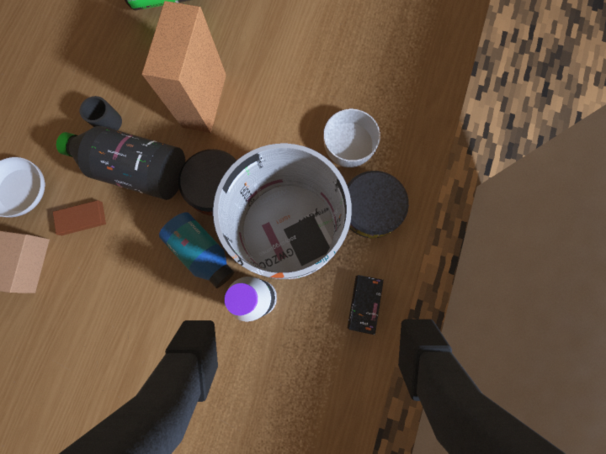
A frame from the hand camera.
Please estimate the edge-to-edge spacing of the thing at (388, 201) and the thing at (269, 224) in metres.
0.007 m

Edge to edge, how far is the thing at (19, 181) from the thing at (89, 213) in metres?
0.023 m

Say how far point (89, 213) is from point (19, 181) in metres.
0.117 m

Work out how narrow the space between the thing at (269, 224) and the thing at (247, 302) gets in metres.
0.005 m

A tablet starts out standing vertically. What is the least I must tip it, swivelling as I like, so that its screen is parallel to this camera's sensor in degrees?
79 degrees

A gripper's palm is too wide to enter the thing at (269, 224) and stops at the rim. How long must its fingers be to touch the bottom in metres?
0.119 m

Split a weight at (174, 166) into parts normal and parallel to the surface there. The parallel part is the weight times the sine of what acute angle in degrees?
90 degrees

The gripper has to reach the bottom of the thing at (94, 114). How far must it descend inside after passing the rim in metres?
0.032 m

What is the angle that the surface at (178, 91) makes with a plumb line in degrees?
0 degrees

